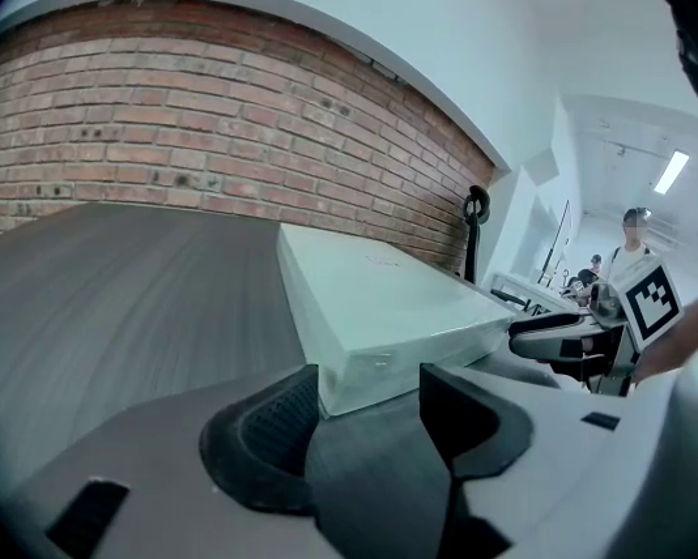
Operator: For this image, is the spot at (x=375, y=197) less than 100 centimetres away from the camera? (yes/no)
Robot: yes
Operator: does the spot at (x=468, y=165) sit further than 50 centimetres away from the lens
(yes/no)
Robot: yes
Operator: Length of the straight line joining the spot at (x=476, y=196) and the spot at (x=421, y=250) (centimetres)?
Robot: approx. 40.2 centimetres
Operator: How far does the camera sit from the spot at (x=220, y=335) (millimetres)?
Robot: approx. 157 millimetres
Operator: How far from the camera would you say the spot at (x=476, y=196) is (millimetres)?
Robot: approx. 794 millimetres
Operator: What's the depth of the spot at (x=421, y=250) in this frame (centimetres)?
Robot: approx. 102.4 centimetres
